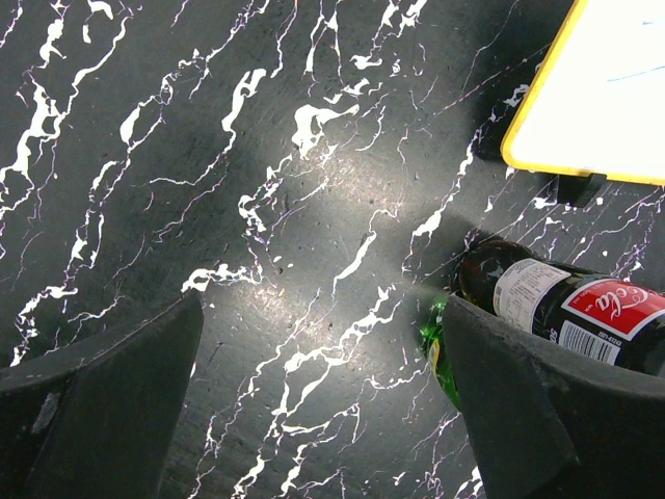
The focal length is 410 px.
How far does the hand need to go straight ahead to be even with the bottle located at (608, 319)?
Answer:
Approximately 2.1 centimeters.
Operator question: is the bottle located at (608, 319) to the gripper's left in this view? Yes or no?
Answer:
No.
